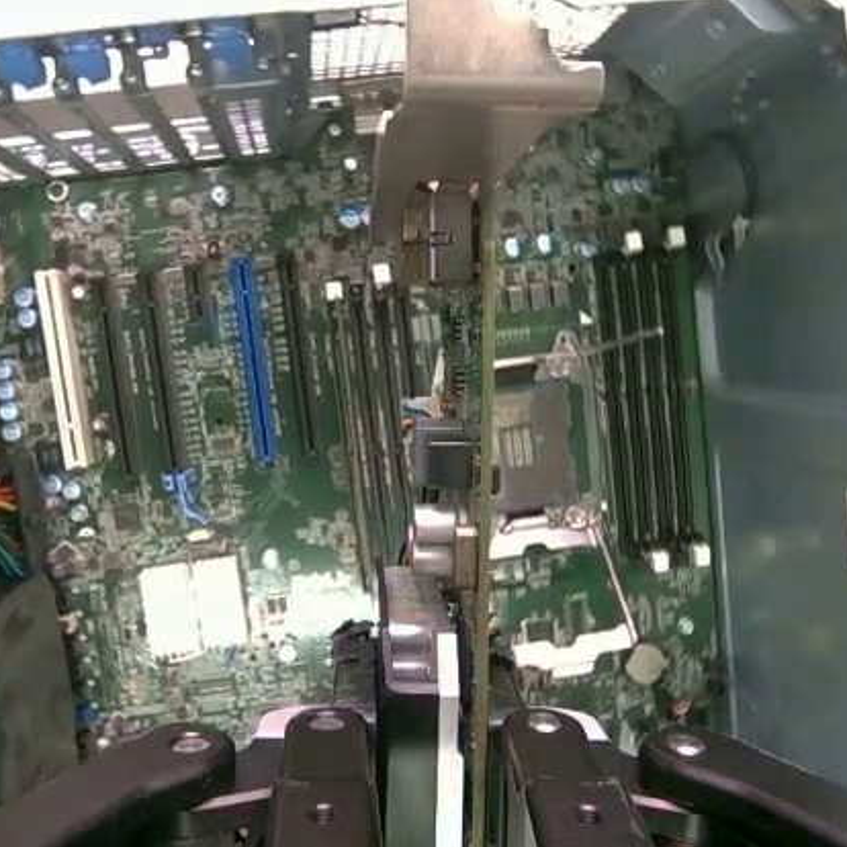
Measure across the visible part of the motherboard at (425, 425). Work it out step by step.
Real span ~ 31.6 cm
Edge pixels: (12, 455), (697, 406)
Span in the image = sqrt((697 - 12)**2 + (455 - 406)**2) = 687 px
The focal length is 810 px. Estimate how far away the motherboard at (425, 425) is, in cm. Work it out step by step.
Distance from the camera = focal length * real span / span in the image = 810 * 31.6 / 687 = 37.3 cm
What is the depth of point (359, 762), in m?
0.10
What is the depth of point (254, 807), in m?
0.10
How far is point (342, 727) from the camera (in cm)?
10.6
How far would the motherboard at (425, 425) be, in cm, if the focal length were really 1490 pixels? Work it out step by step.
Distance from the camera = focal length * real span / span in the image = 1490 * 31.6 / 687 = 68.5 cm
